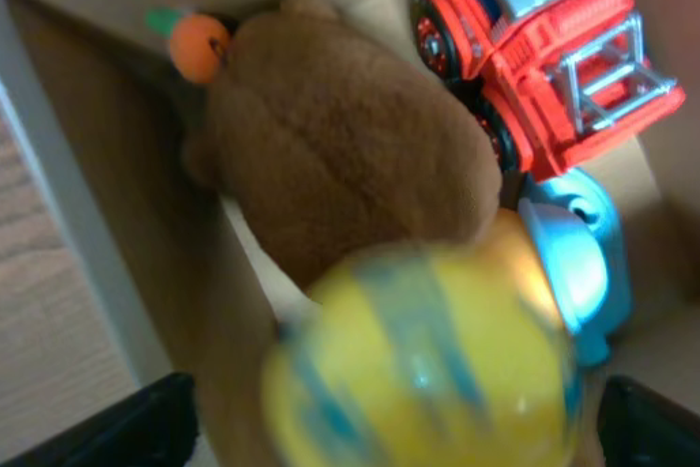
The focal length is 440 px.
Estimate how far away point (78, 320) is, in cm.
19.7
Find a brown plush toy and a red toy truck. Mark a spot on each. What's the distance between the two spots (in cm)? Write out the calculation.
Brown plush toy: at (343, 147), depth ≈ 10.6 cm
Red toy truck: at (576, 93), depth ≈ 13.5 cm
Offset across the image ≈ 7.2 cm
Depth offset = 13.5 - 10.6 = 2.9 cm
Straight-line distance = √(offset across the image² + depth offset²) = √(7.2² + 2.9²) = 7.8 cm
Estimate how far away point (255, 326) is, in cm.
16.7
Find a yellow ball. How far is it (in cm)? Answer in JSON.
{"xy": [422, 388], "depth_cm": 8.8}
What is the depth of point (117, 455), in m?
0.070
